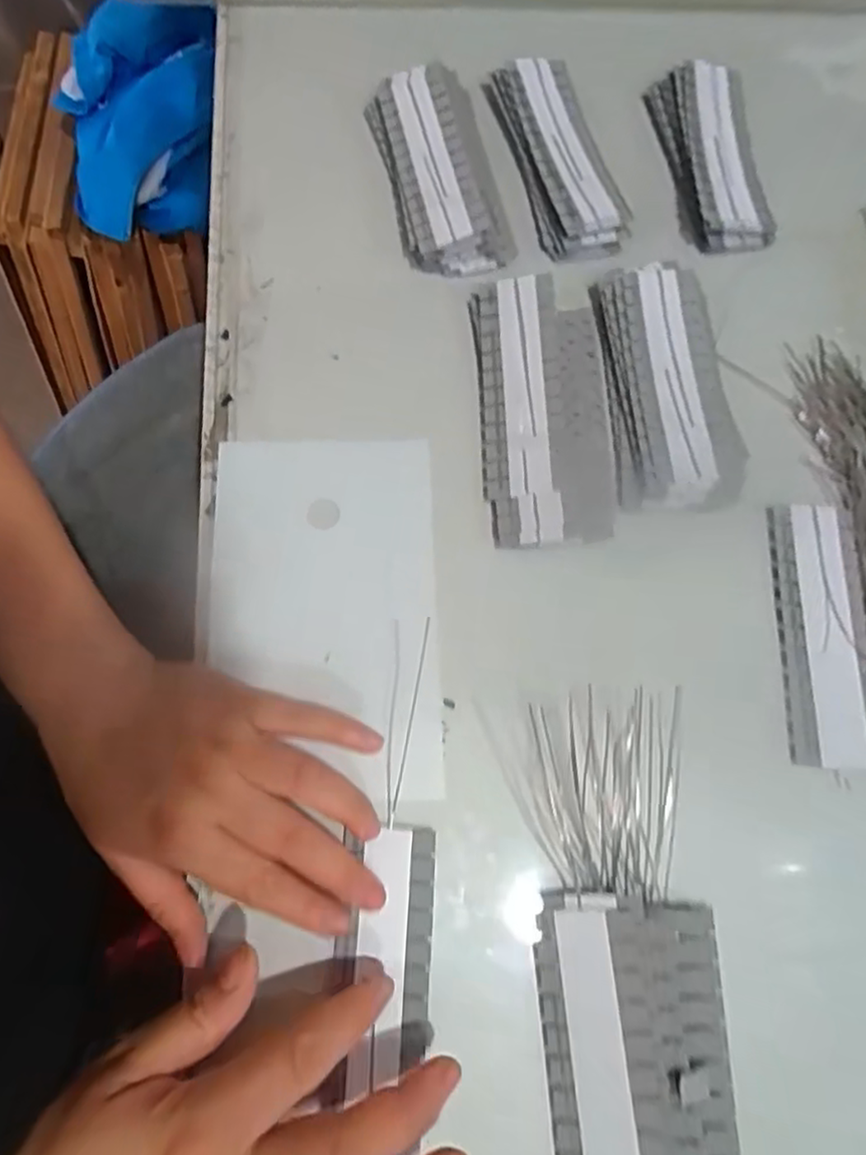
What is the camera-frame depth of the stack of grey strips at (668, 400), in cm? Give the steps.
Edge pixels: (653, 263), (688, 509)
Actual size parallel to the image plane ≈ 13.0 cm
Size in the image = √((688 - 653)² + (509 - 263)²) = 248 px
Focal length ≈ 660 px
Depth = focal length × actual size / size in the image = 660 × 13.0 / 248 = 34.6 cm
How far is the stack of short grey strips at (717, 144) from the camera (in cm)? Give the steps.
Edge pixels: (683, 63), (731, 252)
Actual size parallel to the image plane ≈ 11.5 cm
Size in the image = √((731 - 683)² + (252 - 63)²) = 195 px
Depth = focal length × actual size / size in the image = 660 × 11.5 / 195 = 38.9 cm
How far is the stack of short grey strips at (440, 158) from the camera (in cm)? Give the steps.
Edge pixels: (404, 70), (467, 276)
Actual size parallel to the image plane ≈ 12.6 cm
Size in the image = √((467 - 404)² + (276 - 70)²) = 215 px
Depth = focal length × actual size / size in the image = 660 × 12.6 / 215 = 38.7 cm
